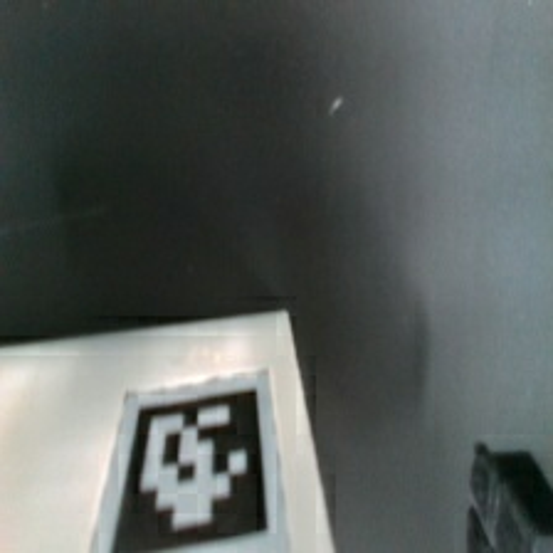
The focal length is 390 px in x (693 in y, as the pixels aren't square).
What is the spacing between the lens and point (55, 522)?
0.184 feet

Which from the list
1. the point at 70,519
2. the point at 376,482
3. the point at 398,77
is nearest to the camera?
the point at 70,519

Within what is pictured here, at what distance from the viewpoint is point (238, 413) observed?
0.066 meters

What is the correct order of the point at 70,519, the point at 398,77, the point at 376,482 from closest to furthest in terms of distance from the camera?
the point at 70,519 < the point at 398,77 < the point at 376,482

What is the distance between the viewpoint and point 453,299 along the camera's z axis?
9.0 cm

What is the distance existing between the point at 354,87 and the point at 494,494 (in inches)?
2.04

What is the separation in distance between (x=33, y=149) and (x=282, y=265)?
0.160 ft

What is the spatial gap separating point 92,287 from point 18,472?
0.078ft

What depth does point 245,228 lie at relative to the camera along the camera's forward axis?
0.080 metres

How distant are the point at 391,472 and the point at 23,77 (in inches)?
3.64

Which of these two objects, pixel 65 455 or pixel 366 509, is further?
pixel 366 509

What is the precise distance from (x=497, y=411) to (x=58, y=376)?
100 millimetres

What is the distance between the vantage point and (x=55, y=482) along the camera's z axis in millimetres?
60

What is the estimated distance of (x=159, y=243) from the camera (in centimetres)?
7.9

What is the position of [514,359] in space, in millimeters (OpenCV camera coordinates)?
(57, 12, 96)

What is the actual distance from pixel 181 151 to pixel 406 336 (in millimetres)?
55

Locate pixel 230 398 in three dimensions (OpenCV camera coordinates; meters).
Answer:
(-0.009, 0.013, 0.068)

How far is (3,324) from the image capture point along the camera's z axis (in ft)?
0.256

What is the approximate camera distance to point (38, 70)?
0.227ft

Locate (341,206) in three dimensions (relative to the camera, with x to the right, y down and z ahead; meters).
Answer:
(0.013, -0.008, 0.082)

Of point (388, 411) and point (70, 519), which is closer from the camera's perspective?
point (70, 519)

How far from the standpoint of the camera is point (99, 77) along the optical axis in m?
0.071

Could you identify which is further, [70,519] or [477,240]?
[477,240]
